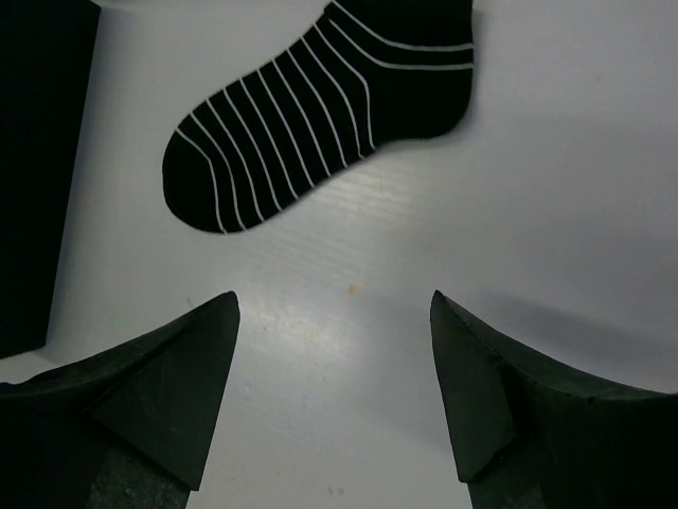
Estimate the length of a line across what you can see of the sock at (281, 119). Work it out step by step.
Physical span ≈ 19.3 cm
Opposite edges: (163, 177), (470, 27)
Span in pixels = √((470 − 163)² + (177 − 27)²) = 342 px
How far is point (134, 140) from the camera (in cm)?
26.5
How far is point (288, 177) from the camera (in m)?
0.23
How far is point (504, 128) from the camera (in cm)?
20.4
